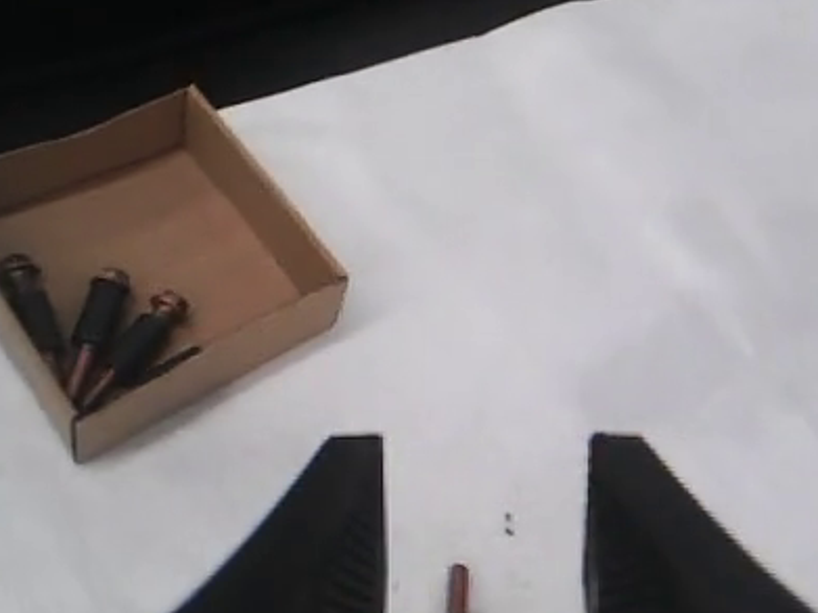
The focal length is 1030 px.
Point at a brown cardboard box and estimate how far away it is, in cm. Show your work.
Position in the image: (151, 193)
Edge pixels: (74, 135), (213, 388)
Size in the image = √((213 - 74)² + (388 - 135)²) = 289 px
Actual size ≈ 15.3 cm
Distance from the camera = focal length · actual size / size in the image = 1030 · 15.3 / 289 = 54.5 cm
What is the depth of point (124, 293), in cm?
52.2
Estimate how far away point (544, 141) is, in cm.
68.0
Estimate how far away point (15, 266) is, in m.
0.514
